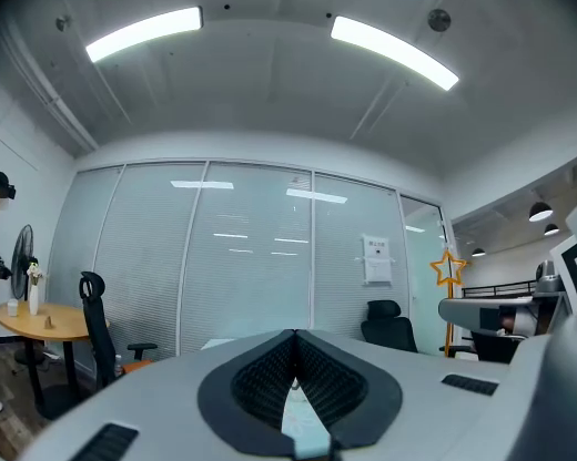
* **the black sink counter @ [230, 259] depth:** no black sink counter visible
* **measured distance the spot at [323, 237] to the spot at [179, 131]:** 212 centimetres
* **the spot at [260, 167] depth from viewpoint:** 170 centimetres
* **star pixel:** [446, 267]
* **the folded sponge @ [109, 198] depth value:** not in frame
